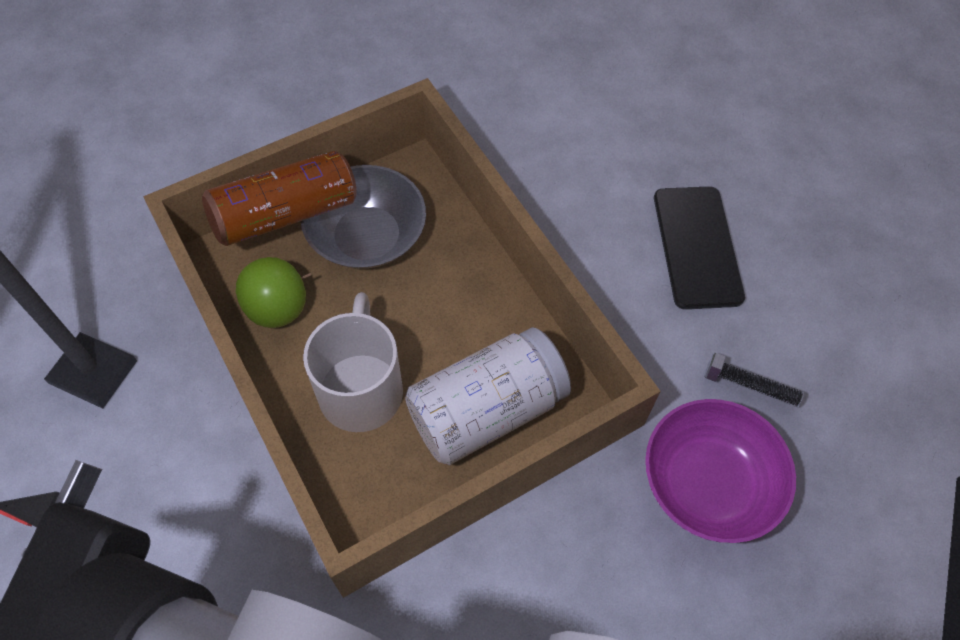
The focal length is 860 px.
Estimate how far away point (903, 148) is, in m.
0.94
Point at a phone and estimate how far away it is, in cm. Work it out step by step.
Pixel: (698, 248)
Edge pixels: (665, 254), (731, 241)
Span in the image = sqrt((731 - 665)^2 + (254 - 241)^2) = 67 px
Physical span: about 6.9 cm
Distance from the camera = focal length * physical span / span in the image = 860 * 6.9 / 67 = 88.6 cm
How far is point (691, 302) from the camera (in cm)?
83.1
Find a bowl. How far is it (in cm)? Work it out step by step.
Pixel: (370, 221)
Edge pixels: (331, 261), (407, 178)
Span in the image = sqrt((407 - 331)^2 + (261 - 178)^2) = 113 px
Physical span: about 11.3 cm
Distance from the camera = focal length * physical span / span in the image = 860 * 11.3 / 113 = 86.0 cm
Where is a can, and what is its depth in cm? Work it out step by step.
Pixel: (279, 197)
Edge pixels: (208, 220), (352, 172)
Span in the image = sqrt((352 - 208)^2 + (220 - 172)^2) = 152 px
Physical span: about 13.8 cm
Distance from the camera = focal length * physical span / span in the image = 860 * 13.8 / 152 = 78.1 cm
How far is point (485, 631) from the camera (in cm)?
69.1
